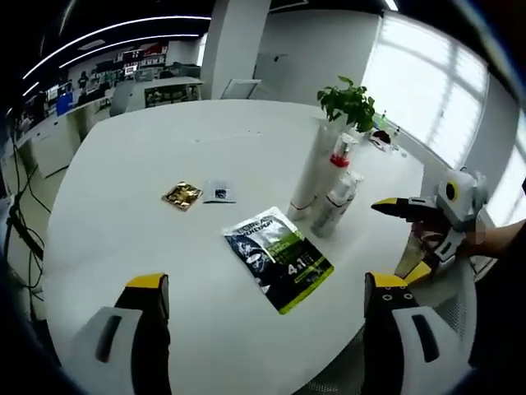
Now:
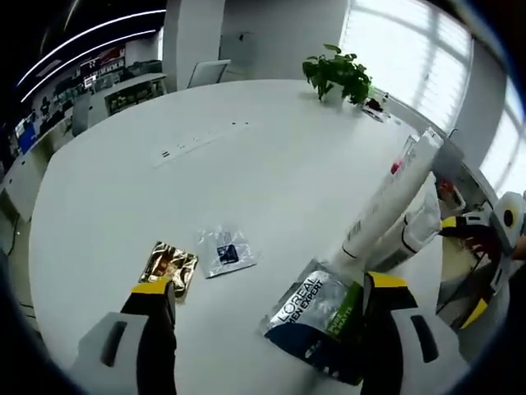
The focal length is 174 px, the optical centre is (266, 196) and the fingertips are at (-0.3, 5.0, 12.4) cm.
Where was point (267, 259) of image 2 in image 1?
[243, 201]
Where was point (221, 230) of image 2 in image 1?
[221, 181]
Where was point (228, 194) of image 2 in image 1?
[232, 167]
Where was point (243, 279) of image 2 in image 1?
[225, 207]
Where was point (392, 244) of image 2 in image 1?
[322, 200]
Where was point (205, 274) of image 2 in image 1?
[204, 200]
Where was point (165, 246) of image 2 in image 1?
[185, 184]
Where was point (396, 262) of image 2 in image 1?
[327, 216]
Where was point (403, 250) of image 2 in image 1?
[328, 204]
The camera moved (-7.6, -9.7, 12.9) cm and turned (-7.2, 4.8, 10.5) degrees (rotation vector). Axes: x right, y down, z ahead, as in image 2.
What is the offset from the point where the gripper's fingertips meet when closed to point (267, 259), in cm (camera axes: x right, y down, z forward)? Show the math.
Match in image 1: (243, 201)
Lens distortion: small
Without the rotation = (243, 201) rotated by (7.2, -4.8, -10.5) degrees = (227, 185)
Disparity in y = 185 - 259 = -74 px
Pixels from centre = 185 - 196 = -11 px
Depth = (focal length * move down - pixels from centre * move ahead) / disparity = (174 * (-9.7) - (-11) * 12.9) / (-74) = (-1687.8 - (-141.9)) / (-74) = -1545.9 / (-74) = 20.9 cm
Right of the camera ≈ 0.1 cm
Down from the camera ≈ 7.9 cm
Offset = (right, down, depth) - fingertips = (0.1, 7.9, 20.9) - (-0.3, 5.0, 12.4) = (0.4, 2.9, 8.5) cm
Between the fingers? no
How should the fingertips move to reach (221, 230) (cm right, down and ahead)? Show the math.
Match in image 1: (221, 181)
Lens distortion: small
Without the rotation = (221, 181) rotated by (7.2, -4.8, -10.5) degrees = (200, 168)
Disparity in y = 168 - 230 = -62 px
Pixels from centre = 168 - 196 = -28 px
Depth = (focal length * move down - pixels from centre * move ahead) / disparity = (174 * (-9.7) - (-28) * 12.9) / (-62) = (-1687.8 - (-361.2)) / (-62) = -1326.6 / (-62) = 21.4 cm
Right of the camera ≈ -5.9 cm
Down from the camera ≈ 4.3 cm
Offset = (right, down, depth) - fingertips = (-5.9, 4.3, 21.4) - (-0.3, 5.0, 12.4) = (-5.6, -0.7, 9.0) cm
Between the fingers? no
